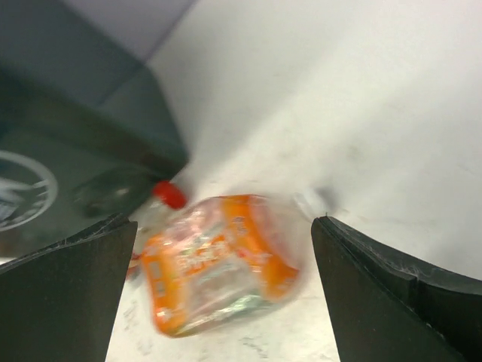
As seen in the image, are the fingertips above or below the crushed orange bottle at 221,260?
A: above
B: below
A
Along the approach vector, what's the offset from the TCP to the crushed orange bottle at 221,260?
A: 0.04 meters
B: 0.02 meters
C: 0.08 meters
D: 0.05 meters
D
